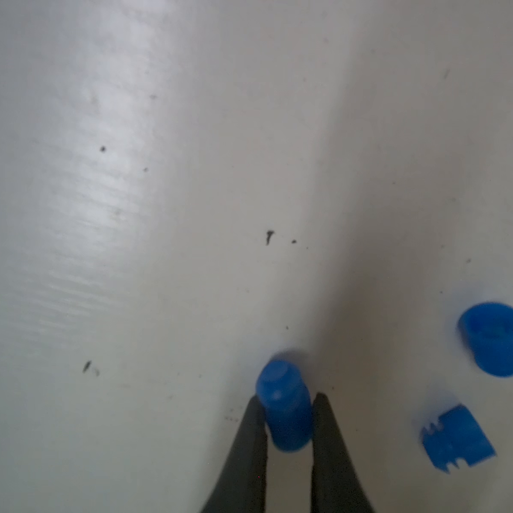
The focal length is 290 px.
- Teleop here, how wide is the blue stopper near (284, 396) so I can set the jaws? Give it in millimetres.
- approximately 14 millimetres
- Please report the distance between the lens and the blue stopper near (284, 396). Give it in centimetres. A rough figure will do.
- approximately 8 centimetres
